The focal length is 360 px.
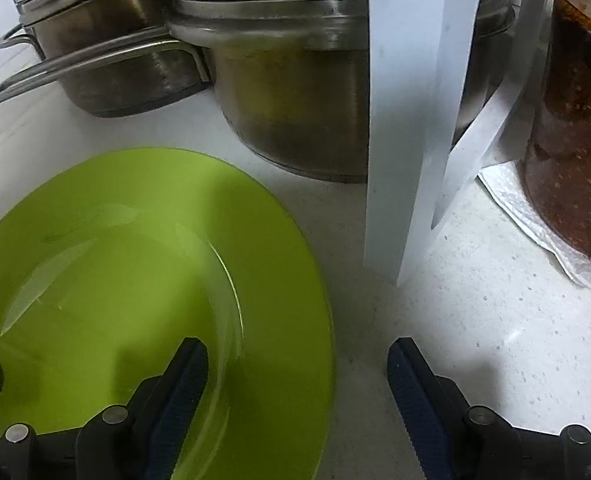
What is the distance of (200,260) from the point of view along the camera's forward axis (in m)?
0.146

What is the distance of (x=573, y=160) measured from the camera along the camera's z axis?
0.361 feet

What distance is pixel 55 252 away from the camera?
16.3cm

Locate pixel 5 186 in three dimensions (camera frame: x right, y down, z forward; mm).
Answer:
(-231, -44, 217)

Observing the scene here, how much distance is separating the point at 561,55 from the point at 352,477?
0.167m

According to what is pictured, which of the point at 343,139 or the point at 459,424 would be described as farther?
the point at 343,139

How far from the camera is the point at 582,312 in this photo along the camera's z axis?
118mm

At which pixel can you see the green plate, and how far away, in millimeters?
[116,266], 155 millimeters

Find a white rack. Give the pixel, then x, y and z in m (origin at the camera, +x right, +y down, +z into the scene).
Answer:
[404, 78], at (0.019, -0.029, 0.058)

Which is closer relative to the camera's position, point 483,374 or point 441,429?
point 441,429

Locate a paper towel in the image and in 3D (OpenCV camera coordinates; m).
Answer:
(544, 231), at (0.111, -0.004, 0.133)

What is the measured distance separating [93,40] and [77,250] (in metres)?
0.135

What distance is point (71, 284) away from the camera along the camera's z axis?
15.2cm

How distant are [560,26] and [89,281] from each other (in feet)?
0.745

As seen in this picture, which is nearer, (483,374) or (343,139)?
(483,374)

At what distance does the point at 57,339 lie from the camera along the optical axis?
136 mm

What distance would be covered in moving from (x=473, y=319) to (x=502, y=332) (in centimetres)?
1.3

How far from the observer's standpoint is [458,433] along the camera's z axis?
0.222 ft

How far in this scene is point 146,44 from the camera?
160mm

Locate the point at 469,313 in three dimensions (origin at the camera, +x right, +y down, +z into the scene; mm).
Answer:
(68, 28, 127)
